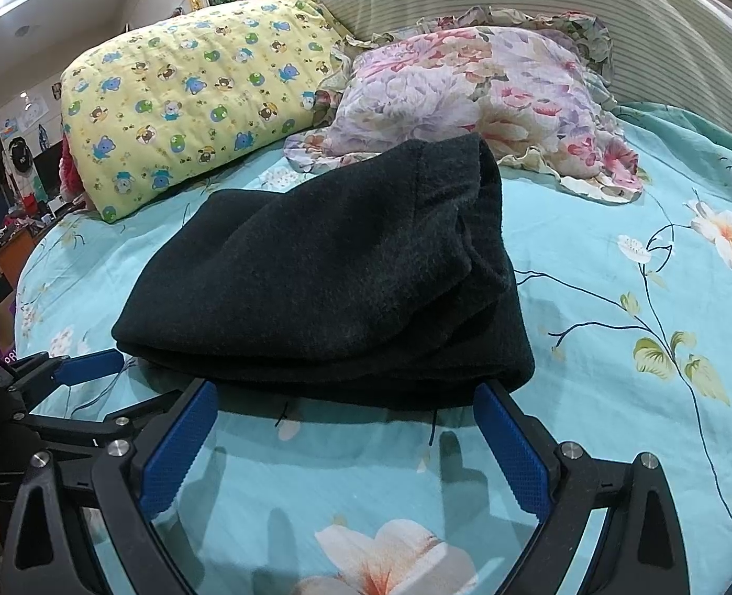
| pixel (303, 264) camera range | 141 mm |
| pixel (566, 154) camera range | 273 mm |
| pixel (499, 458) camera range | 92 mm |
| pixel (370, 562) camera range | 96 mm |
| pixel (517, 197) camera range | 268 mm |
